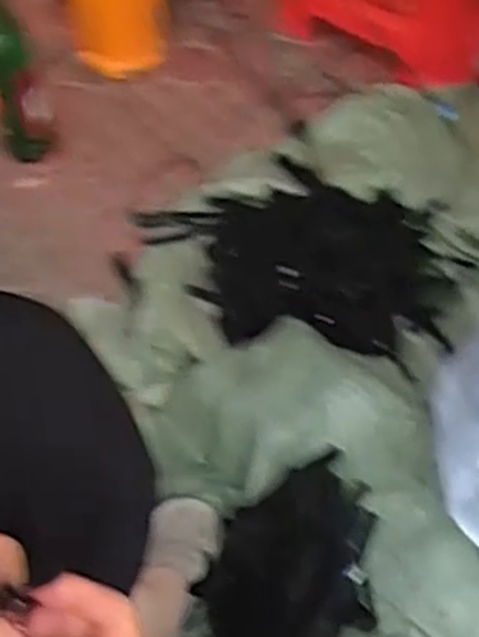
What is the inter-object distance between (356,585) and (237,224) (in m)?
0.462

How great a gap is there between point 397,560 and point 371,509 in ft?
0.177

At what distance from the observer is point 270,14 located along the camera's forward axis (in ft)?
4.385

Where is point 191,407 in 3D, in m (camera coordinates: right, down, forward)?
(-0.047, 0.089, 0.891)

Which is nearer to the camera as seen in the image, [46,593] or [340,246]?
[46,593]

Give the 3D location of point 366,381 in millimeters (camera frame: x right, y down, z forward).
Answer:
(126, 63, 876)

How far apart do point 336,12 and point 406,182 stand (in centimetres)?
32.8

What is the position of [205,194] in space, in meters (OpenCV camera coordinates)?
(-0.038, -0.144, 1.117)

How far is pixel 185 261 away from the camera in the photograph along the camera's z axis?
3.400ft

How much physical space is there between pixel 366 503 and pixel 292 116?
0.584m

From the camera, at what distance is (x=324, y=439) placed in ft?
2.810

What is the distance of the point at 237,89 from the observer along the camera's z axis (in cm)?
128.1

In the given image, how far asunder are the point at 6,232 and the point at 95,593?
2.516 ft

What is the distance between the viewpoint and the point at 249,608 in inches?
30.09

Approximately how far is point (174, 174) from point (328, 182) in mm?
199

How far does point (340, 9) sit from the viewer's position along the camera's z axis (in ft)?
4.246

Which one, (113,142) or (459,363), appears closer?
(459,363)

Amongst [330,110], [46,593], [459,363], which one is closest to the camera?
[46,593]

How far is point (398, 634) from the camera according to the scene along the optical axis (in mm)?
773

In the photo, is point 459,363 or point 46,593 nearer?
point 46,593

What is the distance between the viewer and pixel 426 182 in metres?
1.104

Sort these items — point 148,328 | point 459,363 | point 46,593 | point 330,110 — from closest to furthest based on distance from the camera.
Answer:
point 46,593
point 459,363
point 148,328
point 330,110

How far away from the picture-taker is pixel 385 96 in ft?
3.945
